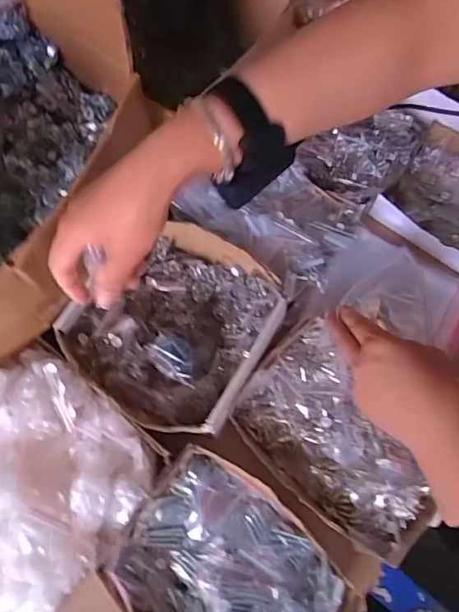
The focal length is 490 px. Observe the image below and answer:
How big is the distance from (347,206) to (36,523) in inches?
19.43

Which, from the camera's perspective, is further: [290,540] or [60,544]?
[290,540]

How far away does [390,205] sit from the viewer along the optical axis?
0.645 meters

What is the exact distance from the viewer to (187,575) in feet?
1.706

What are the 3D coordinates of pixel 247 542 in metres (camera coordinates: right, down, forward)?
(0.018, 0.241, 0.520)

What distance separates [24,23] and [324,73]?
0.369 metres

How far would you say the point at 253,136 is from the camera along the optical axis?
0.351m

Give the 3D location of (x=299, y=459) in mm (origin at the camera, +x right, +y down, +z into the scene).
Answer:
(80, 173, 573)

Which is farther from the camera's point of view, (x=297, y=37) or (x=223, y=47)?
(x=223, y=47)

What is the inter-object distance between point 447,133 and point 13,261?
1.920 feet

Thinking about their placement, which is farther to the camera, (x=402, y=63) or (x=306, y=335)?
(x=306, y=335)

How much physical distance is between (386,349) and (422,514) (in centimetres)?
23.4

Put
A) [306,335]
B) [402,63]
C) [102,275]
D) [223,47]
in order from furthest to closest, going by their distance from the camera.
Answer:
[223,47] > [306,335] > [102,275] > [402,63]

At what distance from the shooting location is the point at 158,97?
0.652m

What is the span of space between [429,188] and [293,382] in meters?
0.348

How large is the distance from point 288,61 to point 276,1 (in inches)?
13.94

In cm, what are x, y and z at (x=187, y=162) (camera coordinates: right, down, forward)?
(-3.0, -10.2, 34.2)

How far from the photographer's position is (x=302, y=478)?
561 mm

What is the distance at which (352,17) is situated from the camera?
328 millimetres

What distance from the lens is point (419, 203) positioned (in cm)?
67.3

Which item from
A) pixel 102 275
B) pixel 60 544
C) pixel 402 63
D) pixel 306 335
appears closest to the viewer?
pixel 402 63

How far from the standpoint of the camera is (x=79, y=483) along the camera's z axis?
18.96 inches

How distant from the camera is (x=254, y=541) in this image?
51.9 cm
